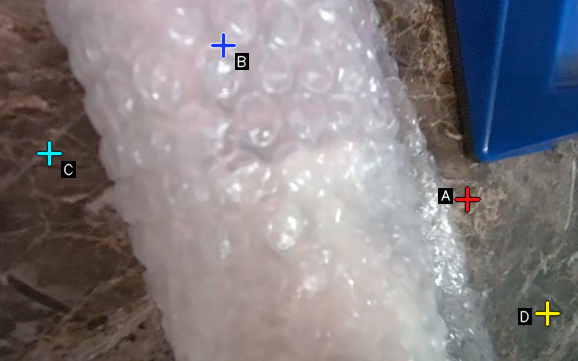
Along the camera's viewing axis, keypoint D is 198 mm out.
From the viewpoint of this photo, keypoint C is 114 mm away.
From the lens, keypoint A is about 180 mm away.
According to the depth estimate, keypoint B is 88 mm from the camera.
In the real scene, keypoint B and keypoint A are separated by 140 mm, point to point.
